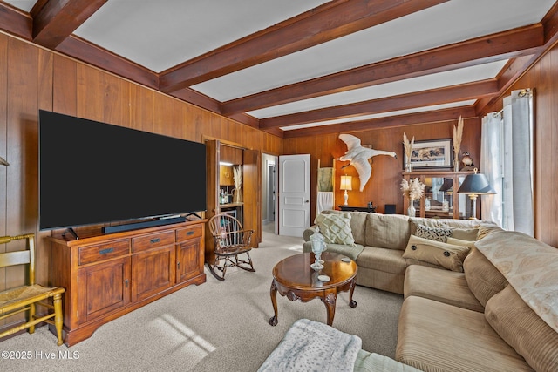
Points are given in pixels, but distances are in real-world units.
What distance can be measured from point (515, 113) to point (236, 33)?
2969 mm

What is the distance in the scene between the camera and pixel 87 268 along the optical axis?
2.13 m

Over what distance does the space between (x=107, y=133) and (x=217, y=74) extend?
4.35 feet

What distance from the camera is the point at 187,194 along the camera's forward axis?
3.30m

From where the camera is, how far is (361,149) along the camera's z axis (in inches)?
203

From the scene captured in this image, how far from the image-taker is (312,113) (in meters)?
4.78

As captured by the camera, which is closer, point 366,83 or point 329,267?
point 329,267

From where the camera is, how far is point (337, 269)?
7.54ft

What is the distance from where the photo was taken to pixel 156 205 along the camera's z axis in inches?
114

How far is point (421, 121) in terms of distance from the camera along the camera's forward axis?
185 inches

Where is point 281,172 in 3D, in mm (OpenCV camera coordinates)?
(57, -342, 6203)

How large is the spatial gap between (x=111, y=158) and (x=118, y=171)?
5.8 inches

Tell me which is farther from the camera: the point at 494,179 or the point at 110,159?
the point at 494,179

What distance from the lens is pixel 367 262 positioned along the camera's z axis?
2922 millimetres

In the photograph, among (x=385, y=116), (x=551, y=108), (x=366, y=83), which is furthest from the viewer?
(x=385, y=116)

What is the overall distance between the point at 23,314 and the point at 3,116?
1788 millimetres

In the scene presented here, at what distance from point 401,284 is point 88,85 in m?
4.13

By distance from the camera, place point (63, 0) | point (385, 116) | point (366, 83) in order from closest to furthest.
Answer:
point (63, 0) < point (366, 83) < point (385, 116)

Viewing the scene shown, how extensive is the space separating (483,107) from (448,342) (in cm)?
419

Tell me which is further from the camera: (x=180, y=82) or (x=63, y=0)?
(x=180, y=82)

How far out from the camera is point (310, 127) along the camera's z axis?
5.85m

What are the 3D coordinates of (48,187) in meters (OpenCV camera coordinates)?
(-2.00, 0.02, 2.06)

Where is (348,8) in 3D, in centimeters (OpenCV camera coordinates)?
(53, -136, 181)
